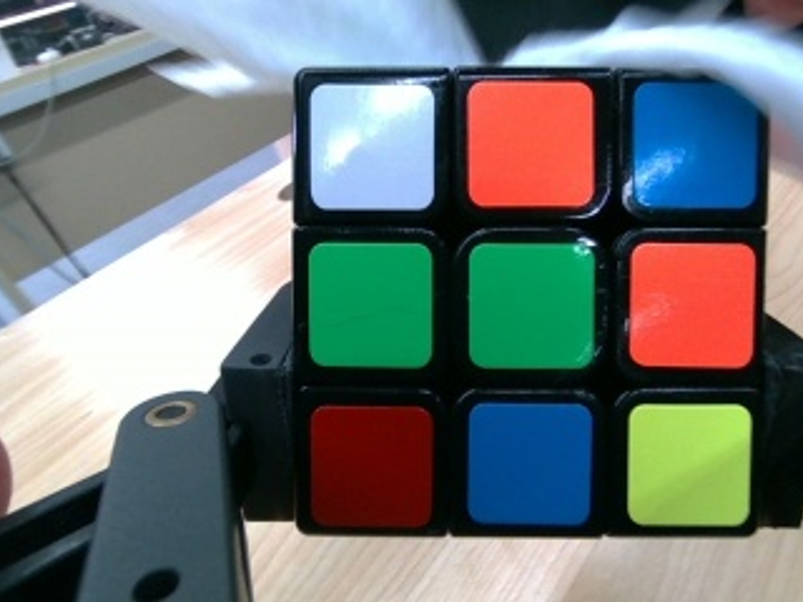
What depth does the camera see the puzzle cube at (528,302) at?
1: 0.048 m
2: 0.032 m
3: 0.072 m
3

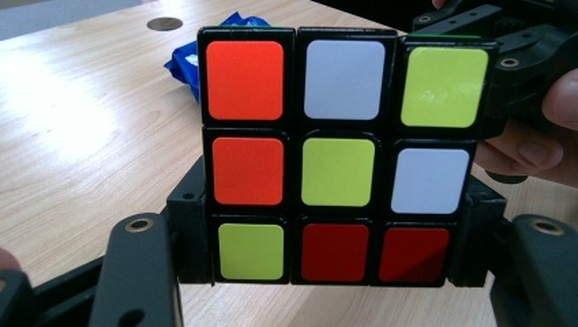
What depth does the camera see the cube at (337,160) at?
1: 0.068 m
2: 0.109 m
1

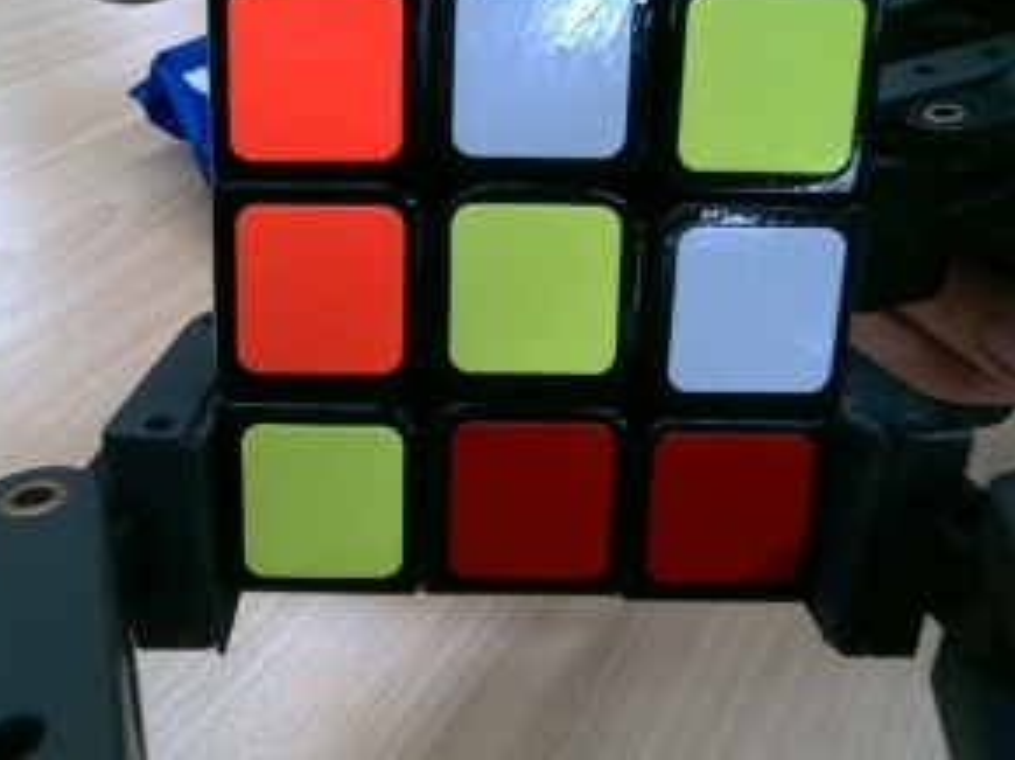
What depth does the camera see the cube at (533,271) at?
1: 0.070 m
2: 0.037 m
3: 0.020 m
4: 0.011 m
1

